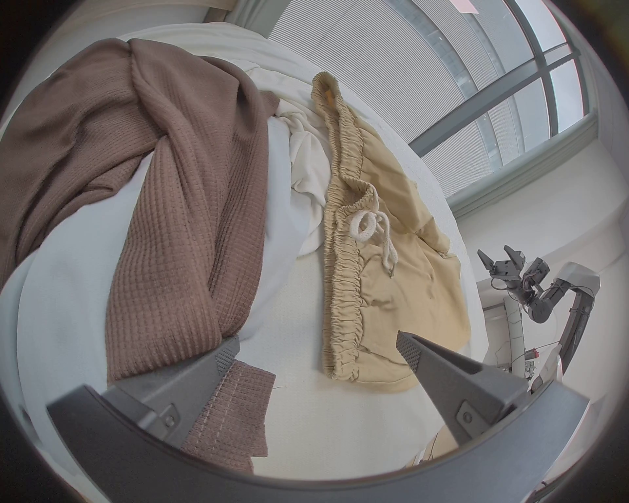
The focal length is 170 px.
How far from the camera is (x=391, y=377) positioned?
0.484 ft

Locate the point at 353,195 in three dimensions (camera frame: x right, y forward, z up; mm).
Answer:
(41, 167, 58)

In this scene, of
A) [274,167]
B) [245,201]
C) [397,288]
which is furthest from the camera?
[397,288]

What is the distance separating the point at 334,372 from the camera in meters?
0.110

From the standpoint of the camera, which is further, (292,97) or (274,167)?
(292,97)

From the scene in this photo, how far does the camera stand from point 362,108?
1.993 feet

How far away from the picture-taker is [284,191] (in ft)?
0.388

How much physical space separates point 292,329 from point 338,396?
0.230ft

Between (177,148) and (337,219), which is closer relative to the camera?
(177,148)

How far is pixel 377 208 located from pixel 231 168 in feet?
0.453

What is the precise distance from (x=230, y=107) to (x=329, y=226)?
0.425 feet

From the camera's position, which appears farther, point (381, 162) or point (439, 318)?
point (439, 318)

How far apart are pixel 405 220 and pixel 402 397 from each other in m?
0.236

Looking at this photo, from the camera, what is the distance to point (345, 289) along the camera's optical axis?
14.0 cm

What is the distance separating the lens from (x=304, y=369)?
10.6cm

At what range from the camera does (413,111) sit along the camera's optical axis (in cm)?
93.5

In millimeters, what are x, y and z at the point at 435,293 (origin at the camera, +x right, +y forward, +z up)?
(233, 278, -80)

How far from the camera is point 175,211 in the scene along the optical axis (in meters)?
0.059

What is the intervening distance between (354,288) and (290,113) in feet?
0.621

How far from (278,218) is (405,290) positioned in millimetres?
205

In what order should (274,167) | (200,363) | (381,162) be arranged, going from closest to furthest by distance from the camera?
(200,363), (274,167), (381,162)

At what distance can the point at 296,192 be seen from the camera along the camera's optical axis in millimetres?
146

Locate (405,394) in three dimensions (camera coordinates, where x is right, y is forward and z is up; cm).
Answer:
(11.1, 15.1, -17.4)
